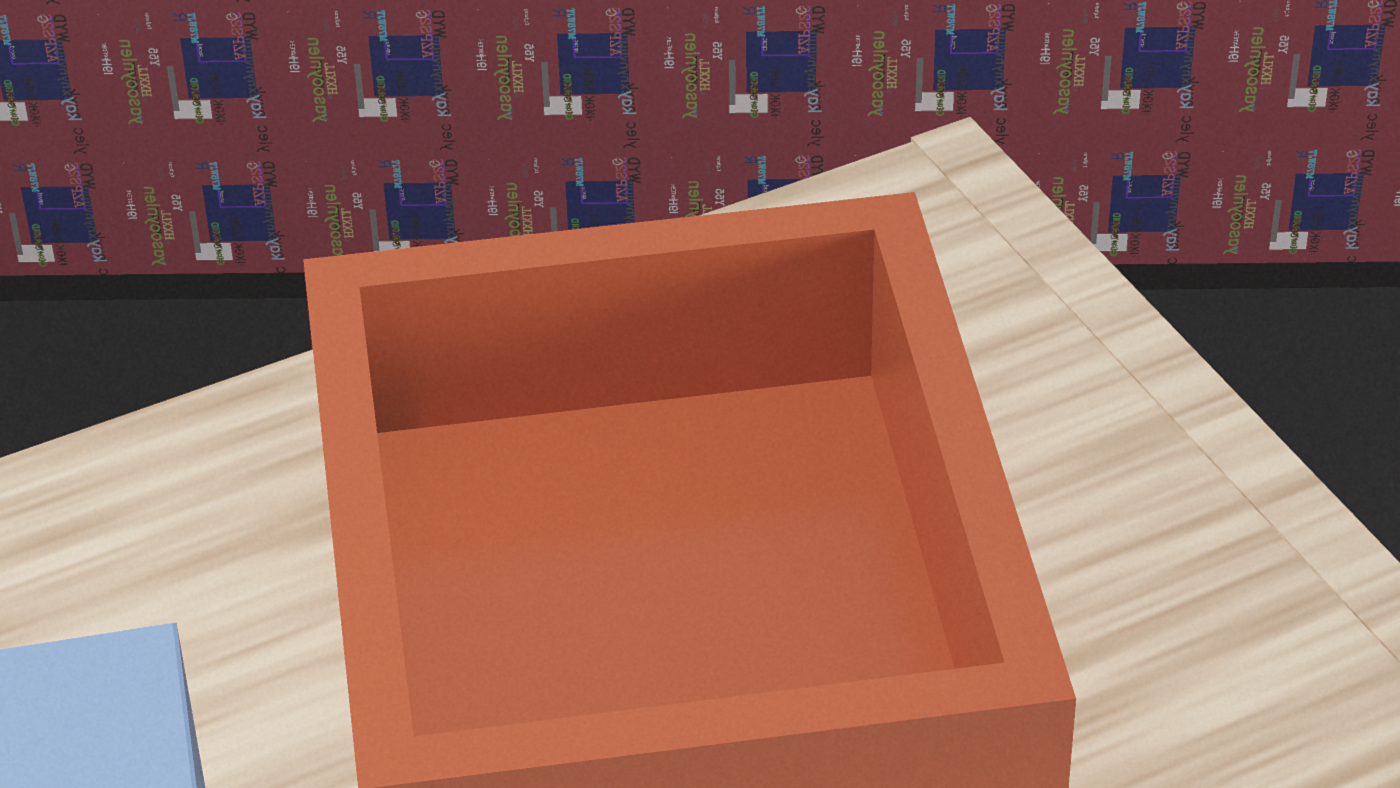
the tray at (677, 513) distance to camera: 45 cm.
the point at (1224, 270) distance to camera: 108 cm.
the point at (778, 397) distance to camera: 47 cm.
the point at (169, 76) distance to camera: 103 cm.
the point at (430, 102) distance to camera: 103 cm.
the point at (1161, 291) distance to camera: 127 cm.
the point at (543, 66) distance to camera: 102 cm.
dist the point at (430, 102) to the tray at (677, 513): 60 cm.
